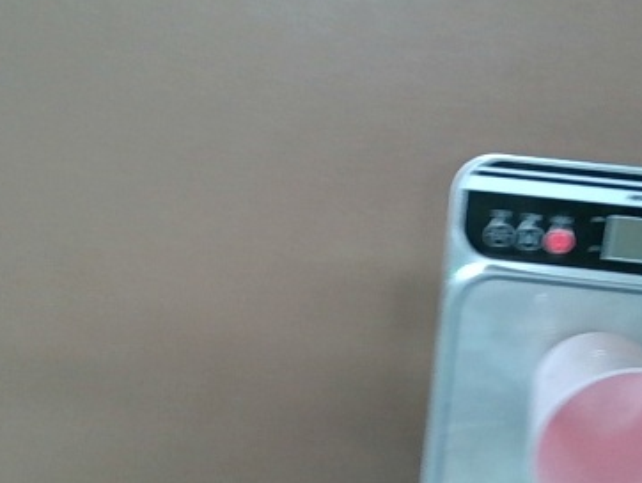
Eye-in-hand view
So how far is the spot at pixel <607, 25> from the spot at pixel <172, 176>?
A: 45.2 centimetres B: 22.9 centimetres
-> B: 22.9 centimetres
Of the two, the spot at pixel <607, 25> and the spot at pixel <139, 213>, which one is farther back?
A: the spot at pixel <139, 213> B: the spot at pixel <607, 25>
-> A: the spot at pixel <139, 213>
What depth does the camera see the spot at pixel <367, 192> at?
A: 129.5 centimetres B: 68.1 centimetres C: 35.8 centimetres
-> C: 35.8 centimetres
